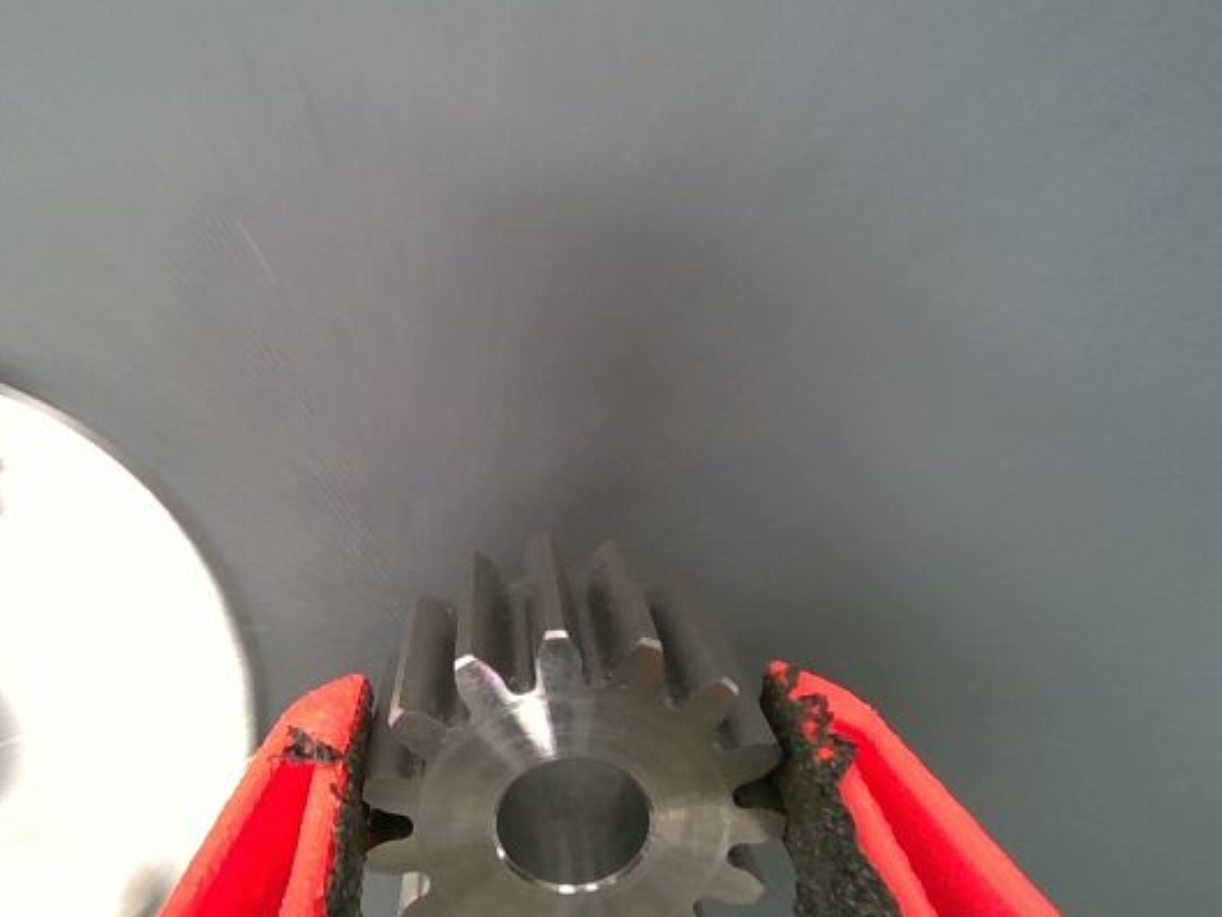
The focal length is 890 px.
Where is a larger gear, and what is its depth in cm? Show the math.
Location: (571, 737)
Edges: (385, 716), (776, 817)
Span in pixels = √((776 - 385)² + (817 - 716)²) = 404 px
True span ≈ 3.9 cm
Depth = focal length × true span / span in pixels = 890 × 3.9 / 404 = 8.6 cm
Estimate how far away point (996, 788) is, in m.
0.184
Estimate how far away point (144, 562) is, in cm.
15.6
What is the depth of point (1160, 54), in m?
0.159
